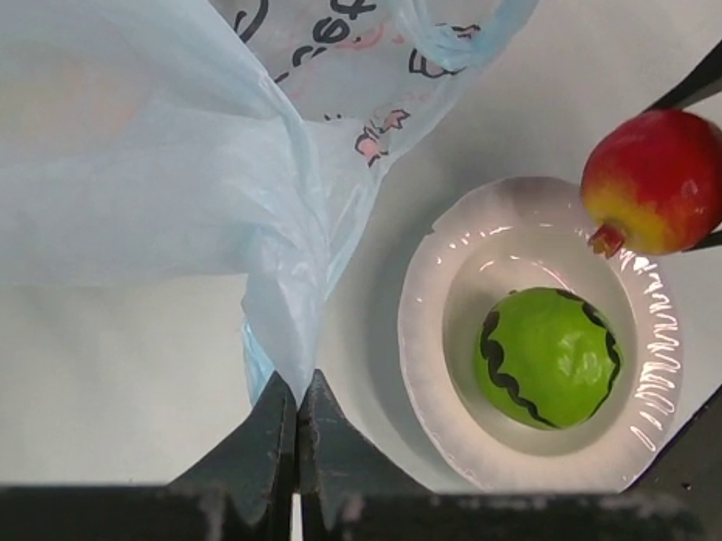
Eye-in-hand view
The red fruit at (x=662, y=179) is the destination. Which way should the plastic bag at (x=56, y=109) be pushed: left or right?
(A) left
(B) right
(B) right
Which horizontal direction must the green fruit at (x=549, y=360) itself travel to be centred in the picture?
(A) left
(B) right
(A) left
To bring the red fruit at (x=662, y=179) to the plate at (x=513, y=236), should the robot move it toward the left or the right side of the image?
(A) right
(B) left
(B) left
In this photo, which way must the plastic bag at (x=56, y=109) travel vertically to reach the plate at (x=513, y=236): up or down?
(A) up
(B) down
(B) down
The plastic bag at (x=56, y=109) doesn't move. Which direction in the frame, up or down, does the green fruit at (x=549, y=360) have to travel to reach it?
(A) down
(B) up
(B) up
Is the width of the green fruit at (x=549, y=360) greater than 0.2 metres?
(A) No
(B) Yes
(A) No
